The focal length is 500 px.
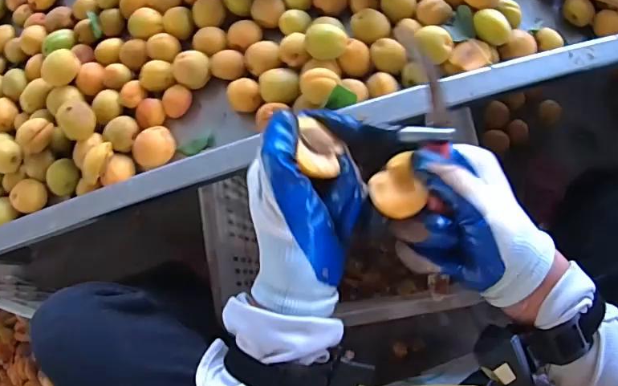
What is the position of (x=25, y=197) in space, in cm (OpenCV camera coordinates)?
(-31.9, 0.3, 49.1)

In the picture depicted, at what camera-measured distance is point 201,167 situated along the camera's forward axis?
455mm

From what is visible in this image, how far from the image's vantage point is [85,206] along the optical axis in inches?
18.36

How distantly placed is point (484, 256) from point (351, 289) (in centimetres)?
48.1

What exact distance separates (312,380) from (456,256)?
0.137 meters

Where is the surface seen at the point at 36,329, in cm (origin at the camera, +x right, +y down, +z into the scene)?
(-25.4, 12.7, 39.9)

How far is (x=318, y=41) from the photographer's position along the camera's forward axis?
1.505ft

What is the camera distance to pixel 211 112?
20.64 inches

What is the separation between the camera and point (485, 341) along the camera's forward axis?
1.127 feet

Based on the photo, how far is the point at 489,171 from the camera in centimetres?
32.8

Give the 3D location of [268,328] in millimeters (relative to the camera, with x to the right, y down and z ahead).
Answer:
(-27, 91, 322)

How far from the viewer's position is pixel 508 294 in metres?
0.338

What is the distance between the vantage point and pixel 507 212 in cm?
31.5

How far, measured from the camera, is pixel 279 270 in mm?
321
